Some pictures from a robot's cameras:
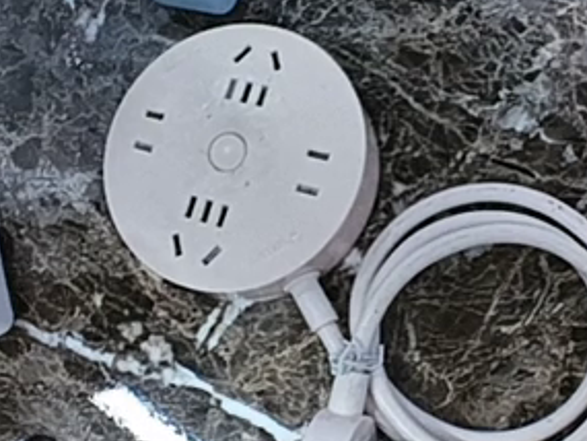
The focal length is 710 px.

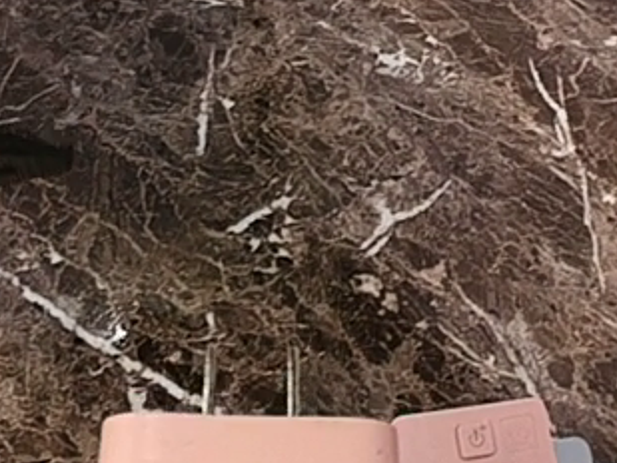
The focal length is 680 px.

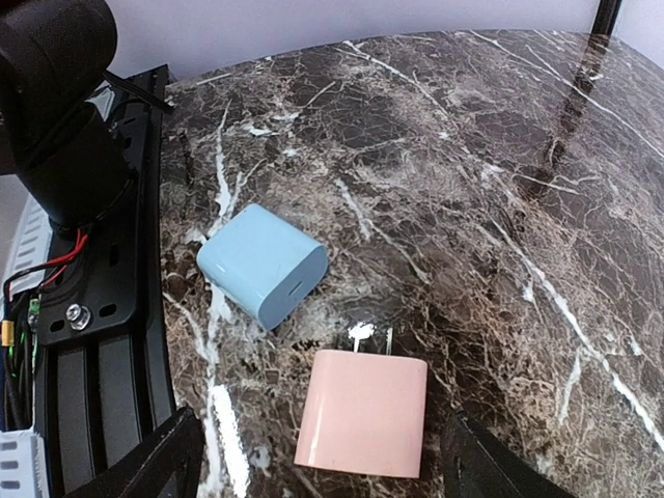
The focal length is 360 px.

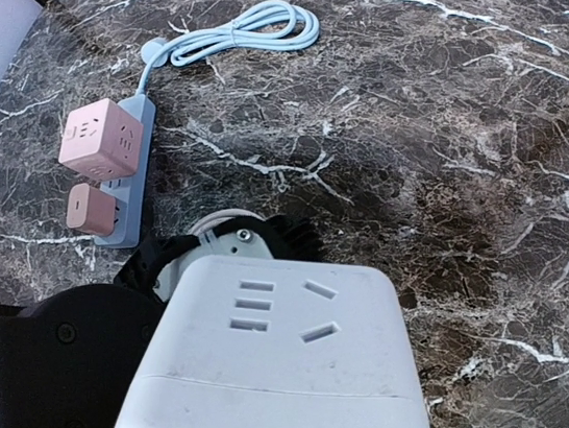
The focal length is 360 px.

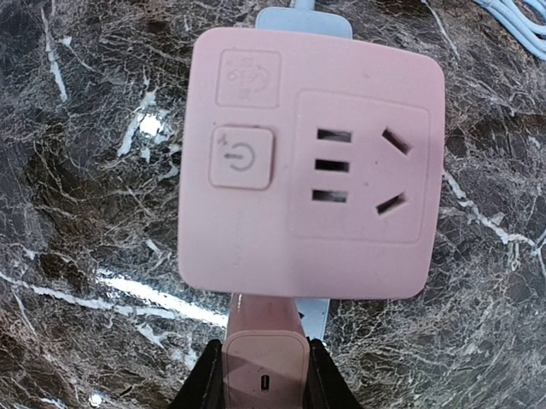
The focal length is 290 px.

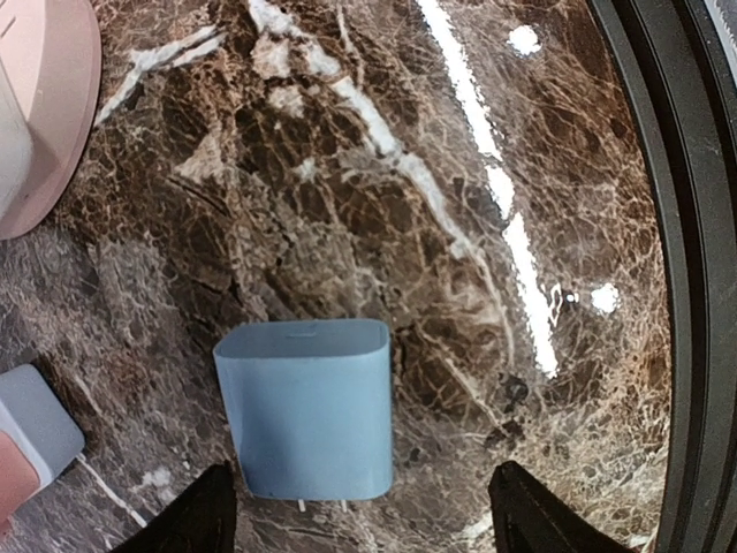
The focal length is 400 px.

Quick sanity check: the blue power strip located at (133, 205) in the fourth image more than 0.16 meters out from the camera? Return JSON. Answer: {"value": true}
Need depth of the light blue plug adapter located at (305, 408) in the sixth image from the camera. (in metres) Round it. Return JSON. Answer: {"value_m": 0.08}
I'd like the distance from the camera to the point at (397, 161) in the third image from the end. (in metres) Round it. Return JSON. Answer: {"value_m": 0.30}
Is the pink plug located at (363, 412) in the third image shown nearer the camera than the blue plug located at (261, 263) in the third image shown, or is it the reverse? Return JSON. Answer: {"value": "pink plug"}
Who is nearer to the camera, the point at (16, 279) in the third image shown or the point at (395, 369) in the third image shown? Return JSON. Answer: {"value": "point at (395, 369) in the third image shown"}
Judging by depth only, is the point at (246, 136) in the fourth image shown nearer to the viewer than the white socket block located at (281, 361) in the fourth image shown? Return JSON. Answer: {"value": false}
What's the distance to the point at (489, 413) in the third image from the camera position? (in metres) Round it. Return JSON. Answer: {"value_m": 0.13}
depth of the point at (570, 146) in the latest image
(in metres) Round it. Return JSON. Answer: {"value_m": 0.10}
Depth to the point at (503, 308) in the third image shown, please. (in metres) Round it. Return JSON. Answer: {"value_m": 0.15}
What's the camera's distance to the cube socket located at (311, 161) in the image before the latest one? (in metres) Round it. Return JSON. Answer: {"value_m": 0.06}
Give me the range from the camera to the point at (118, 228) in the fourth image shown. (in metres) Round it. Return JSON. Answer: {"value_m": 0.33}
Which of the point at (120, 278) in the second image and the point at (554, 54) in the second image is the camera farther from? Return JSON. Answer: {"value": "point at (554, 54) in the second image"}
